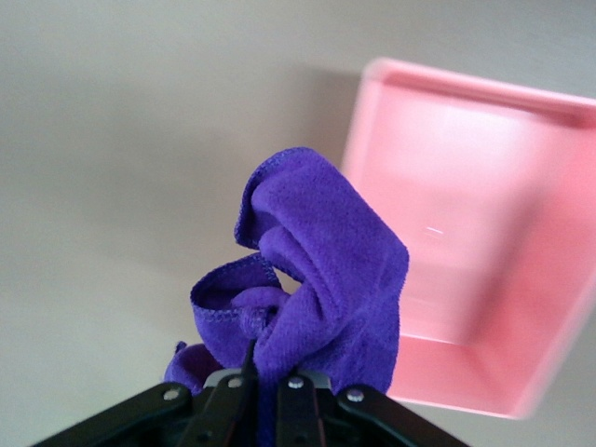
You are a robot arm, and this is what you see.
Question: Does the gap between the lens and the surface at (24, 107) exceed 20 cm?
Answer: yes

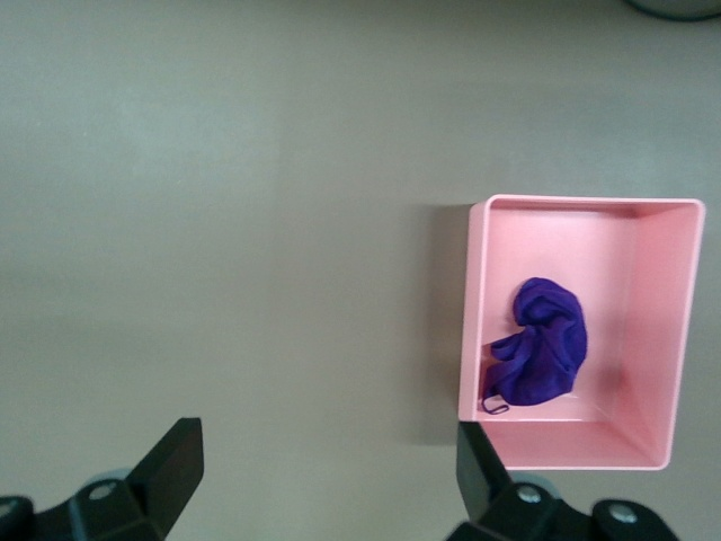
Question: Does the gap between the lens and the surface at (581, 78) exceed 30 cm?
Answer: yes

